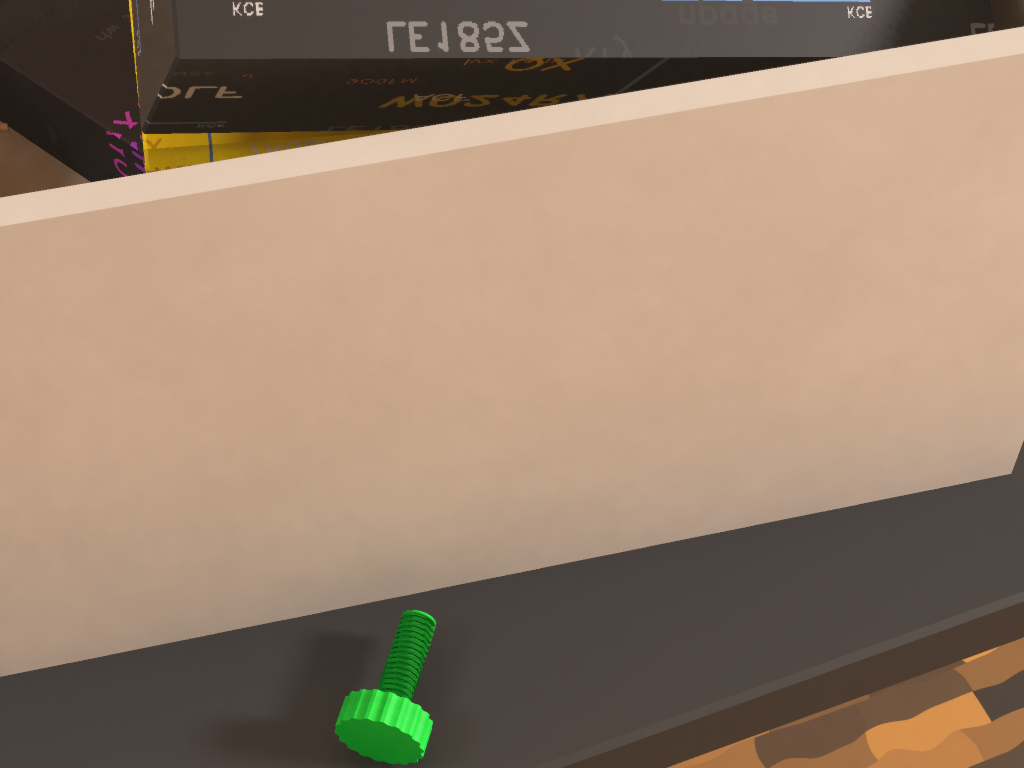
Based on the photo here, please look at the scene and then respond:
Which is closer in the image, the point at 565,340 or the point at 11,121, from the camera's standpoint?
the point at 565,340

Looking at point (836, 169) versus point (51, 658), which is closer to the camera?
point (836, 169)

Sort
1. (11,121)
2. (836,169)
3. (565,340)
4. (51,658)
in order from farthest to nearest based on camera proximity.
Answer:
(11,121)
(51,658)
(565,340)
(836,169)

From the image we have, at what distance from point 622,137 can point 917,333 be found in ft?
0.394

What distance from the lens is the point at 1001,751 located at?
53.58 inches

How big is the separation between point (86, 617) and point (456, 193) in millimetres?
172

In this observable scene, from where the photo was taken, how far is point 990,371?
0.476 meters

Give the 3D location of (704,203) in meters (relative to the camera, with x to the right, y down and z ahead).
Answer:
(0.043, -0.040, 0.397)

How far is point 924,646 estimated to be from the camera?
0.496m

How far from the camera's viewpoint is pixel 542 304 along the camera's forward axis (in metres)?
0.412

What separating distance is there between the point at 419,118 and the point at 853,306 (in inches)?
4.59

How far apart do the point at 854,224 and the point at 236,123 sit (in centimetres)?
14.8

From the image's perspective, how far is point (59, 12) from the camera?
591mm

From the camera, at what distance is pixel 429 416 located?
1.430ft

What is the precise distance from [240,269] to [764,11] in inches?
5.31

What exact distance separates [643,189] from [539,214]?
23 mm

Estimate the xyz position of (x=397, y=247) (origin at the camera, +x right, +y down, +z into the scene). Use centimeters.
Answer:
(-2.5, -3.0, 38.6)

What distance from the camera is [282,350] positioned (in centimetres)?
40.4

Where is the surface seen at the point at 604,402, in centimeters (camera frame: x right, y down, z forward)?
(2.3, 0.5, 44.8)

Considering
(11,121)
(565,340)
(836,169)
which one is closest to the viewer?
(836,169)

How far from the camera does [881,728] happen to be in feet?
4.507

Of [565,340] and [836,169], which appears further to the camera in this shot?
[565,340]

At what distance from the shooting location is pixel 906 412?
483 millimetres
